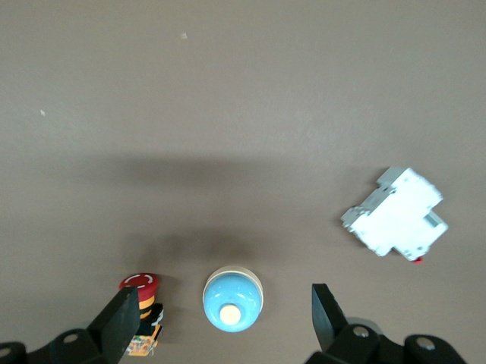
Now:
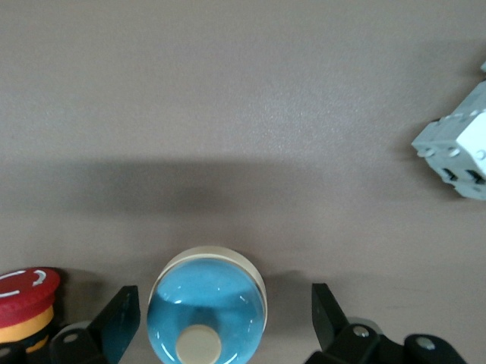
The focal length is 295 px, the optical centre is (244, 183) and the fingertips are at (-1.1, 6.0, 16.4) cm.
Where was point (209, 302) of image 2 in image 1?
[234, 294]
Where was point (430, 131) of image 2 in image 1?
[348, 214]
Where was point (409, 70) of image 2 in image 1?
[339, 180]
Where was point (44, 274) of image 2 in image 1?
[151, 277]
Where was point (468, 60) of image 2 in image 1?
[369, 176]
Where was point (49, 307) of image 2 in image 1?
[154, 294]
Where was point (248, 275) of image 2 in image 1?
[253, 282]
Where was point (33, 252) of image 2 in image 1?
[142, 265]
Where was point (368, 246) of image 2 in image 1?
[317, 268]
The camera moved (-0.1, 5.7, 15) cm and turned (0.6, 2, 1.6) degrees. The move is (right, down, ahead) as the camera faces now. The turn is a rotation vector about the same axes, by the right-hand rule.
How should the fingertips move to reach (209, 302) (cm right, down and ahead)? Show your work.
Same point in image 1: (234, 294)
Lens distortion: small
Without the rotation = (234, 294) rotated by (-0.6, -2, -1.6) degrees = (227, 298)
Parallax in x = 227 − 209 = 18 px
Pixels from centre = 227 − 244 = -17 px
Depth = (focal length × move right − pixels from centre × move ahead) / parallax = (295 × (-0.1) − (-17) × 15) / 18 = (-29.5 − (-255)) / 18 = 225.5 / 18 = 12.5 cm
Right of the camera = (x − centre x) × depth / focal length = (209 − 244) × 12.5 / 295 = -1.5 cm
Down from the camera = (y − centre y) × depth / focal length = (302 − 183) × 12.5 / 295 = 5.0 cm
From the fingertips = (right, down, depth) − fingertips = (-1.5, 5.0, 12.5) − (-1.1, 6.0, 16.4) = (-0.4, -1.0, -3.9) cm
Between the fingers? maybe
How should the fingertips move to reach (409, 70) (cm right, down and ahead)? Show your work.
Same point in image 1: (339, 180)
Lens distortion: small
Without the rotation = (339, 180) rotated by (-0.6, -2, -1.6) degrees = (328, 181)
Parallax in y = 181 − 70 = 111 px
Pixels from centre = 181 − 183 = -2 px
Depth = (focal length × move down − pixels from centre × move ahead) / parallax = (295 × 5.7 − (-2) × 15) / 111 = (1681.5 − (-30)) / 111 = 1711.5 / 111 = 15.4 cm
Right of the camera = (x − centre x) × depth / focal length = (409 − 244) × 15.4 / 295 = 8.6 cm
Down from the camera = (y − centre y) × depth / focal length = (70 − 183) × 15.4 / 295 = -5.9 cm
From the fingertips = (right, down, depth) − fingertips = (8.6, -5.9, 15.4) − (-1.1, 6.0, 16.4) = (9.7, -11.9, -1.0) cm
Between the fingers? no
